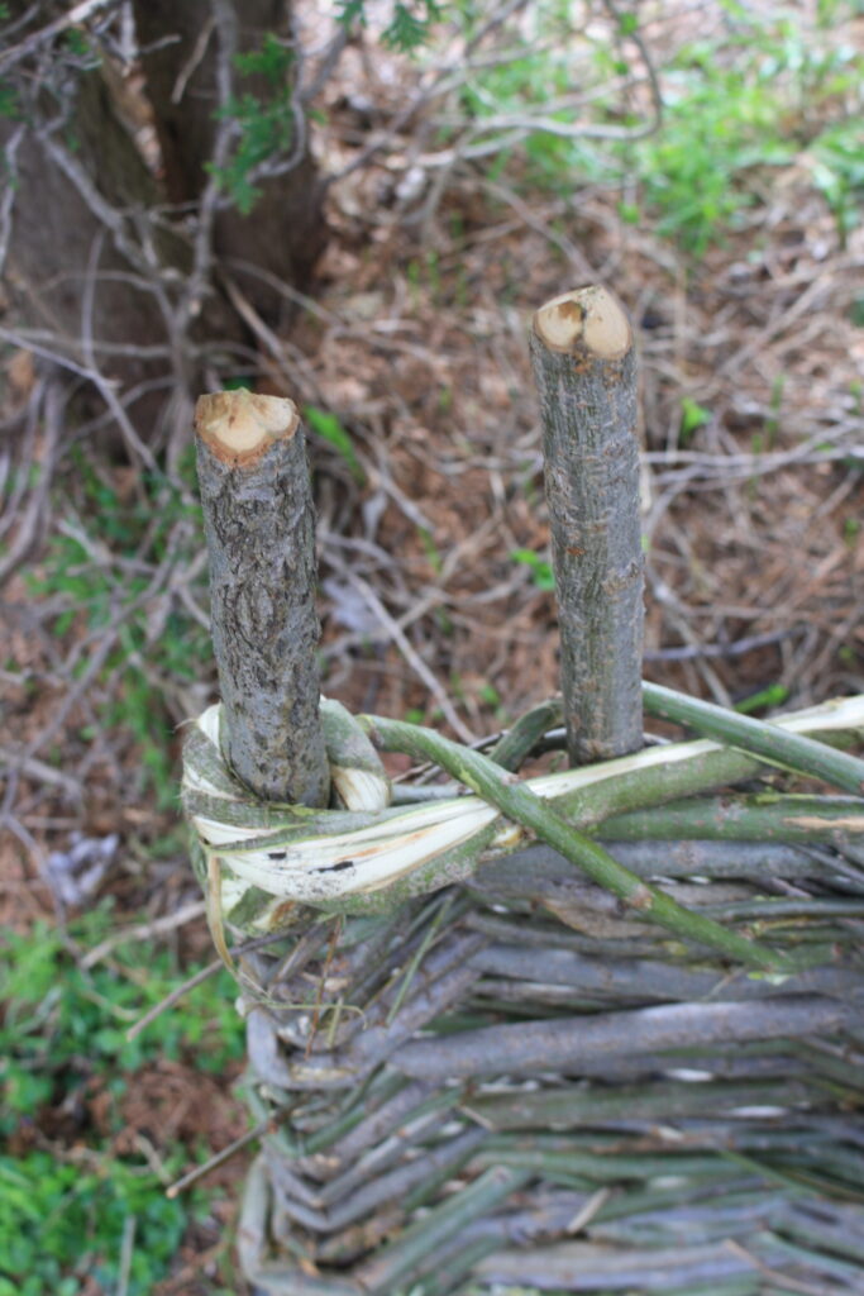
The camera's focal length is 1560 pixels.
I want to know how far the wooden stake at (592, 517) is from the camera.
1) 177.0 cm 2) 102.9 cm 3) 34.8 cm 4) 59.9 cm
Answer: 4
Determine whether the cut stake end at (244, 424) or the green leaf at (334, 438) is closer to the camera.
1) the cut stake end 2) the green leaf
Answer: 1
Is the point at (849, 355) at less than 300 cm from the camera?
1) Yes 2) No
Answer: 1
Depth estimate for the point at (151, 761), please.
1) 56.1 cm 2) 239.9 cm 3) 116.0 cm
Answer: 3
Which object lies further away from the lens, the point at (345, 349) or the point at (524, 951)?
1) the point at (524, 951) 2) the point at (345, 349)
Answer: 2
